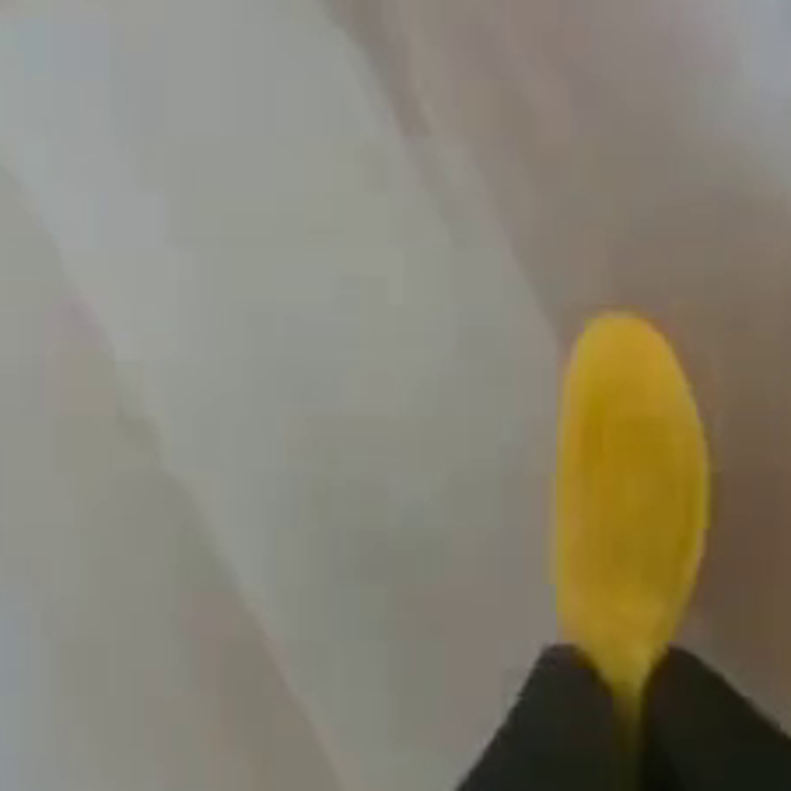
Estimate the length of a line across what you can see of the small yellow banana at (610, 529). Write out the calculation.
True size ≈ 1.5 cm
Edges: (554, 525), (704, 538)
Size in pixels = √((704 − 554)² + (538 − 525)²) = 151 px
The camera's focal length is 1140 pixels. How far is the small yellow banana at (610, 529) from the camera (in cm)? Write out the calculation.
Distance = focal length × true size / size in pixels = 1140 × 1.5 / 151 = 11.3 cm
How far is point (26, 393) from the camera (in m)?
0.124
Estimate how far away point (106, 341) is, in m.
0.122
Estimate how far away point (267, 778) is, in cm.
12.6
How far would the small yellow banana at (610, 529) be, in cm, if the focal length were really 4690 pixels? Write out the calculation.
Distance = focal length × true size / size in pixels = 4690 × 1.5 / 151 = 46.6 cm
